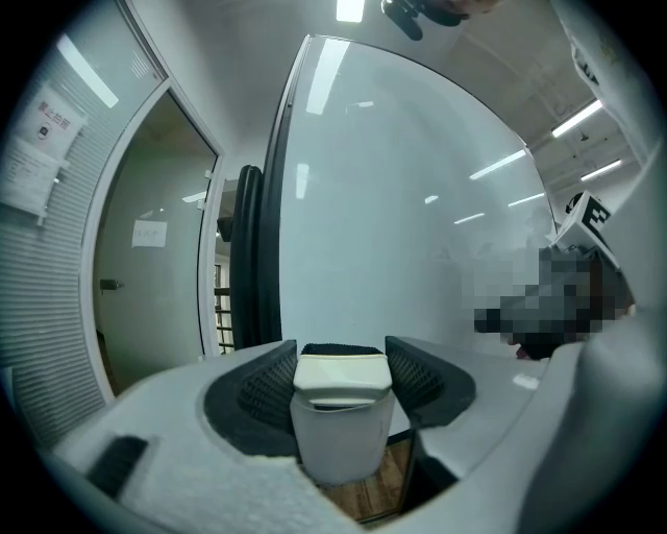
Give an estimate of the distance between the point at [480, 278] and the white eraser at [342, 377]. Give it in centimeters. 23.4 cm
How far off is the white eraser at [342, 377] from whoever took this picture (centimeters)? 6.5 cm
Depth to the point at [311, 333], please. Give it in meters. 0.129 m
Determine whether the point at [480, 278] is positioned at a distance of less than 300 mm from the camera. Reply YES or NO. YES
